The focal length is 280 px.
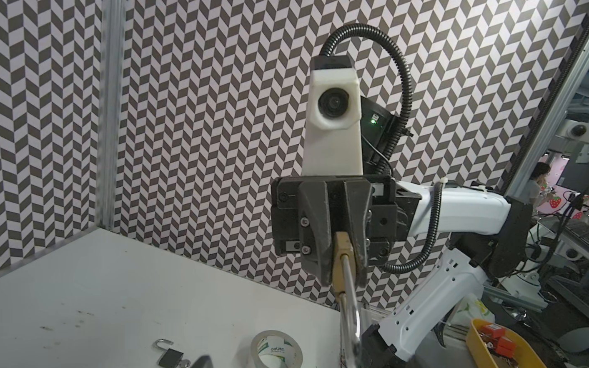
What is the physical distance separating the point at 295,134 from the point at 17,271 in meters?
0.651

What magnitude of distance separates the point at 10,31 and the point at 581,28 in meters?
1.091

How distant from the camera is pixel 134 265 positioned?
0.682m

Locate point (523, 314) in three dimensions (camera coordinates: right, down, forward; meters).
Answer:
(0.941, 0.500, 1.071)

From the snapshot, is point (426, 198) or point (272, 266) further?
point (272, 266)

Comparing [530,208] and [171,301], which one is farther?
[171,301]

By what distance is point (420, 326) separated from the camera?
17.41 inches

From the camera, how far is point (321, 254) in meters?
0.168

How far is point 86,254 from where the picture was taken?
0.674 metres

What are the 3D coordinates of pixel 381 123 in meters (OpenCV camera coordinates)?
(0.091, -0.056, 0.290)

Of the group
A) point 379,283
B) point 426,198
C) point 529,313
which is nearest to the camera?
point 426,198

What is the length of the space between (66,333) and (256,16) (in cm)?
70.6

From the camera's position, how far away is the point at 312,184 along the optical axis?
0.212 m

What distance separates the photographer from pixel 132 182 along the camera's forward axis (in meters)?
0.815

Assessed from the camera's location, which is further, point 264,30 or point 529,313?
point 529,313

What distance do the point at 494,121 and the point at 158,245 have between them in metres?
0.960

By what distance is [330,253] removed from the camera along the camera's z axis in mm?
168

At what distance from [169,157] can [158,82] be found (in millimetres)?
178

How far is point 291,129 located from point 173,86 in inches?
12.36

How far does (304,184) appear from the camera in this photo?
8.41 inches

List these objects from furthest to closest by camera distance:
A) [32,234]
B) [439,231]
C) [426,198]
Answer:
[32,234] → [439,231] → [426,198]

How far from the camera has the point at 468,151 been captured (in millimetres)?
680

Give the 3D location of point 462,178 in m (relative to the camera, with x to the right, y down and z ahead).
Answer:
(0.428, -0.011, 0.696)
